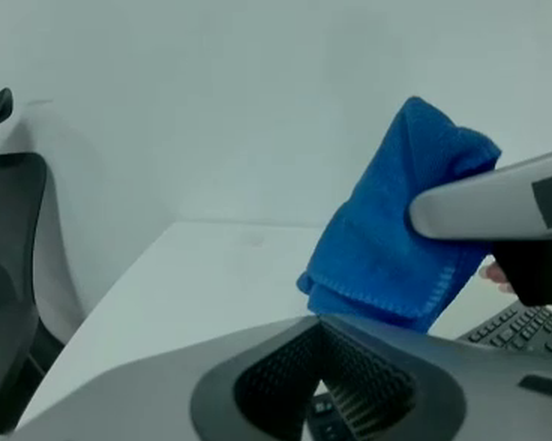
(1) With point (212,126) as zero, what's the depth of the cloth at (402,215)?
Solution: -379 millimeters
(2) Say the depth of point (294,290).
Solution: 338 millimeters
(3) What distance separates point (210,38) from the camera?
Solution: 410 millimeters
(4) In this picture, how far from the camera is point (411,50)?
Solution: 418 millimeters
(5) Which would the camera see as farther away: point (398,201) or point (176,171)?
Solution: point (176,171)
